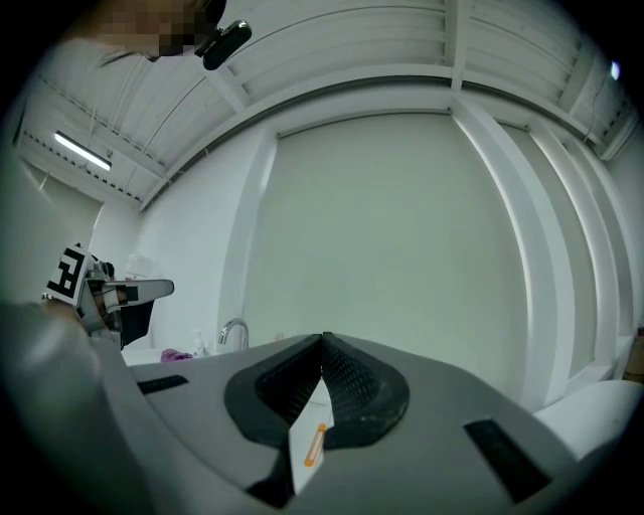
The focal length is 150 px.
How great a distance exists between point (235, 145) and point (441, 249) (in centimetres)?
173.7

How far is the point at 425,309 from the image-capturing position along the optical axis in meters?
0.521

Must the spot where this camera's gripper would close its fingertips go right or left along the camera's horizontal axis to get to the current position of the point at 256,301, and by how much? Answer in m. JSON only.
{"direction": "left", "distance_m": 0.348}

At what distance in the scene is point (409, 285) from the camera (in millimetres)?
565

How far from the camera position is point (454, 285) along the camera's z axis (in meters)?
0.509

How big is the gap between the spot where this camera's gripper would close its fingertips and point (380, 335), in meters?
0.556

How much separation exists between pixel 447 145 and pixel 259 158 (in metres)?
1.296

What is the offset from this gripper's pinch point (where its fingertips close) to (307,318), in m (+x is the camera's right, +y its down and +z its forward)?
(-0.064, 0.217, 0.538)

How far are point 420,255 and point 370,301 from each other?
285 millimetres

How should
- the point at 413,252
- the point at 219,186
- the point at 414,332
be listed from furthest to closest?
the point at 219,186 → the point at 413,252 → the point at 414,332

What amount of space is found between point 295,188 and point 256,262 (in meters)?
0.505

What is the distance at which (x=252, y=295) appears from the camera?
0.768 metres

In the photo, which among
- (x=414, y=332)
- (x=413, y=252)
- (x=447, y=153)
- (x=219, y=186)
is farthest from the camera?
(x=219, y=186)

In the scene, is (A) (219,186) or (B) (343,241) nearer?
(B) (343,241)

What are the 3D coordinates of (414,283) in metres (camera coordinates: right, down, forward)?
(0.368, 0.105, 0.561)

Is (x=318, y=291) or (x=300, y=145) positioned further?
(x=300, y=145)

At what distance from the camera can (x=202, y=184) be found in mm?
1080

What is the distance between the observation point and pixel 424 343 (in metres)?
0.485

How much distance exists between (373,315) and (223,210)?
1.003 meters

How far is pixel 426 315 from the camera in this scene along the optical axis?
51.4 centimetres

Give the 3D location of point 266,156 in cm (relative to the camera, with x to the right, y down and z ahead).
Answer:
(-45.0, -79.6, 102.7)

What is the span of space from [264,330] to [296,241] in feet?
1.570

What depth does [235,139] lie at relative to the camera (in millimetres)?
1161

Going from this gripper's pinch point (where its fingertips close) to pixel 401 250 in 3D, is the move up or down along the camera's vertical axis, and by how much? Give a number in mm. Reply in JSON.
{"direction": "up", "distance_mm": 81}

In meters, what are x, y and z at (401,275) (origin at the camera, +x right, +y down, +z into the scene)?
(0.323, 0.073, 0.584)

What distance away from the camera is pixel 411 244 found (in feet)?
1.990

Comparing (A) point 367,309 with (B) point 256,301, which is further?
(B) point 256,301
